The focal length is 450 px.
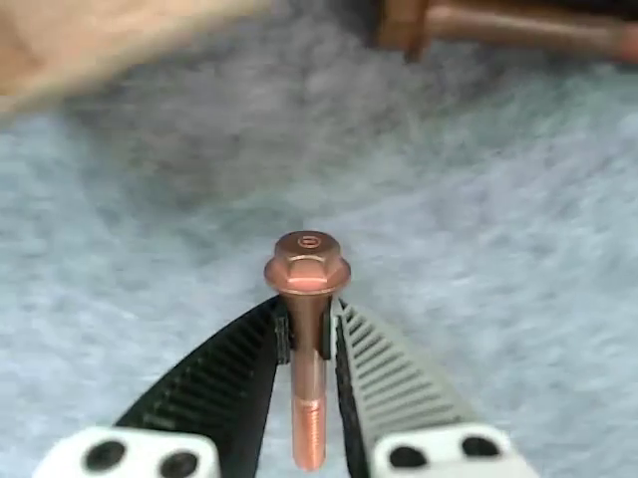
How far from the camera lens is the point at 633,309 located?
0.12 m

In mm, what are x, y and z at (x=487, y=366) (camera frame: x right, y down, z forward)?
(50, 38, 135)

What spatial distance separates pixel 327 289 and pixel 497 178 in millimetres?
49

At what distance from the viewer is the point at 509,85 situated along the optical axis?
9.8 centimetres

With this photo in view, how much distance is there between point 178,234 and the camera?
0.12 metres

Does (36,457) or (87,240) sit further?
(36,457)

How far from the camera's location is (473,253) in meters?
0.12

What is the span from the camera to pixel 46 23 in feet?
0.30

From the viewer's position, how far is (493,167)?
0.11 metres

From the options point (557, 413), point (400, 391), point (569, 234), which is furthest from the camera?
point (557, 413)

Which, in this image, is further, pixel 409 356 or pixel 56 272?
pixel 56 272

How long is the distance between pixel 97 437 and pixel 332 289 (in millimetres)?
53

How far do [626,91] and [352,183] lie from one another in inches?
2.48

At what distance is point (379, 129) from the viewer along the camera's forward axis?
0.340 ft

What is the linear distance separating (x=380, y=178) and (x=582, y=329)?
74 mm

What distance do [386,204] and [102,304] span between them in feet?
0.28

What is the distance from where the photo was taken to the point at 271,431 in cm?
15.0

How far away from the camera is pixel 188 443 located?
0.240ft

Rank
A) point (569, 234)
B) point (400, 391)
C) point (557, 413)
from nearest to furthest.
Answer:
point (400, 391) < point (569, 234) < point (557, 413)

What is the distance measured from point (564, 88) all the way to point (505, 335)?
2.67 inches

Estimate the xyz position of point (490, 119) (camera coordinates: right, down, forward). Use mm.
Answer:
(39, -27, 102)

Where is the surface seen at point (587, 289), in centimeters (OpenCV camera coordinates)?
(7.2, 1.4, 12.1)

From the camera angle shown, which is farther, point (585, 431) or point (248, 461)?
point (585, 431)
